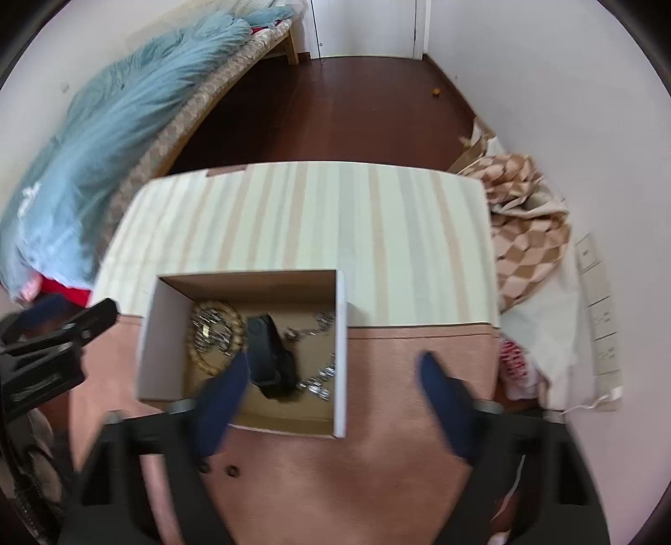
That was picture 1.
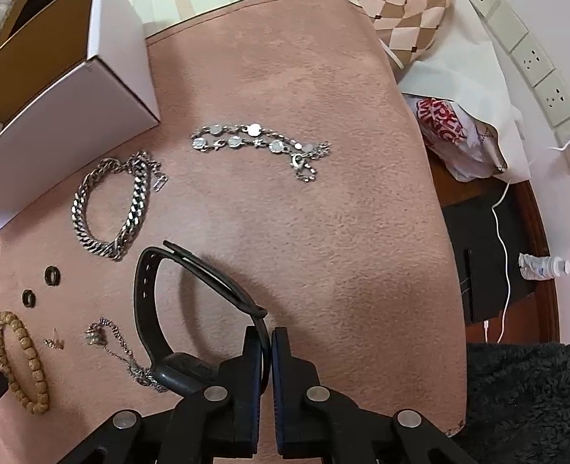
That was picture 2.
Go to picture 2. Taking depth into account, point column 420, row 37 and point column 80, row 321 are 65.6 cm apart.
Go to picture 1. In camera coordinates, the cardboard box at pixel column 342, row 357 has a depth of 16.7 cm.
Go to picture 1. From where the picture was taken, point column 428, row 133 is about 101.7 cm away.
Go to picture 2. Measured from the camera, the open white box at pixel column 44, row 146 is 12.1 cm away.
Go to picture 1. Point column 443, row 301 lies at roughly 24.8 cm from the camera.
